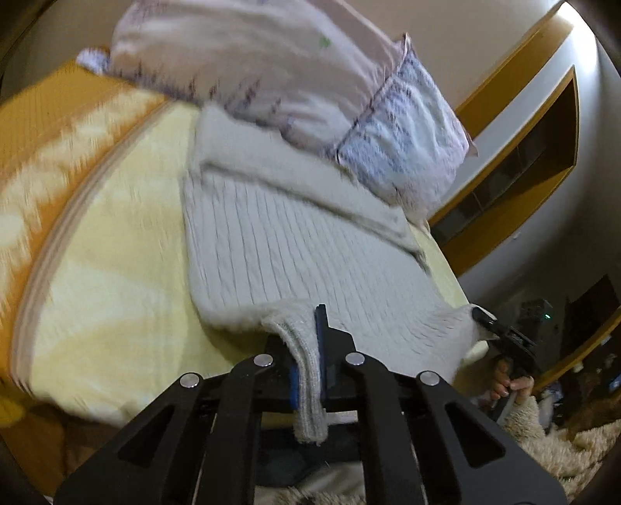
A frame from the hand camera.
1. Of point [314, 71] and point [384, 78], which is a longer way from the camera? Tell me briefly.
Point [384, 78], I'd say.
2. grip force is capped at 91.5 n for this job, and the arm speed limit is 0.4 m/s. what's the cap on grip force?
91.5 n
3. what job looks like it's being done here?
someone seems to be folding or laying out a pale knit garment on a bed using hand-held grippers.
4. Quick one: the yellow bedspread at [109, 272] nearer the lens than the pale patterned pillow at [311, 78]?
yep
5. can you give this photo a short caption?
grippers handling a knit garment on a bed
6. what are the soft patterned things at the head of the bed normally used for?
resting your head on while sleeping
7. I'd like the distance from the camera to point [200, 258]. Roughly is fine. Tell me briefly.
I'd estimate 6 in.
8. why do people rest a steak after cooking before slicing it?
so it keeps more of its juices
